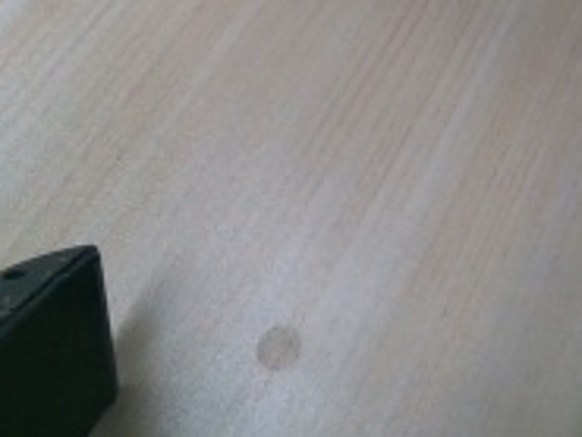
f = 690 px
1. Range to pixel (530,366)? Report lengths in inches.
3.7
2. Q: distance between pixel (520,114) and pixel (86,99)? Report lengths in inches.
3.0
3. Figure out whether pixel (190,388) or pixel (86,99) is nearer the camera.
pixel (190,388)
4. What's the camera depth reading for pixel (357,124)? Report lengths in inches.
4.6
